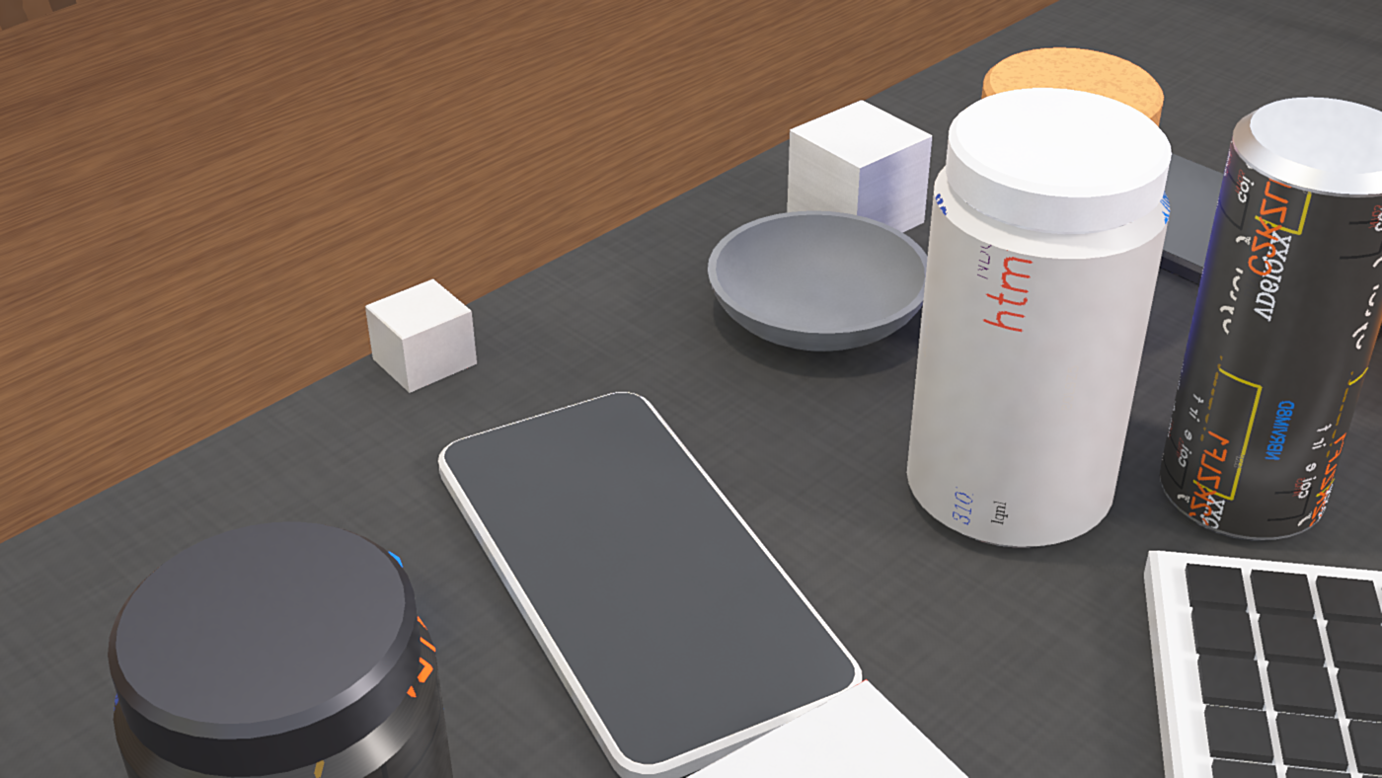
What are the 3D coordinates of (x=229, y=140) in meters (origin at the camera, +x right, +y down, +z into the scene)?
(-0.692, -0.372, 2.463)

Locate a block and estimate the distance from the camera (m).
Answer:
(860, 166), 0.640 m

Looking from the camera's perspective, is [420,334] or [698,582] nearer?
[698,582]

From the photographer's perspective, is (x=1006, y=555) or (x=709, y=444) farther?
(x=709, y=444)

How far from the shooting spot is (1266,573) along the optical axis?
49.0 centimetres

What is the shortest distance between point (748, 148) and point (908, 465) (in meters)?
1.93

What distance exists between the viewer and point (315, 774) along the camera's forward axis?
32.3 cm

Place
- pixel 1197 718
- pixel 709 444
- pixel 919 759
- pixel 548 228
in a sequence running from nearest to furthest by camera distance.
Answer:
1. pixel 919 759
2. pixel 1197 718
3. pixel 709 444
4. pixel 548 228

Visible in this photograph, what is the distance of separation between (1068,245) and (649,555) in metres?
0.16

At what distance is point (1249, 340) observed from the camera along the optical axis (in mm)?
482

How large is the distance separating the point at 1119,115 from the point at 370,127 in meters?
2.13

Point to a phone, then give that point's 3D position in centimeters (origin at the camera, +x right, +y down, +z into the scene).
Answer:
(643, 584), at (-1.5, 6.0, 50.0)

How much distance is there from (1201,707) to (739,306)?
0.22m

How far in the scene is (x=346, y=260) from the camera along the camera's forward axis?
86.48 inches

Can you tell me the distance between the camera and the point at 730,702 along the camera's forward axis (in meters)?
0.46

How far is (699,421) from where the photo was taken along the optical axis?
57.7 centimetres

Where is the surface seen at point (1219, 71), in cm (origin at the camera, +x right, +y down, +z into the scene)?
(25.5, -15.3, 79.3)

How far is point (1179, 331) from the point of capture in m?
0.62

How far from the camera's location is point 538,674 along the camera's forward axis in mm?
482
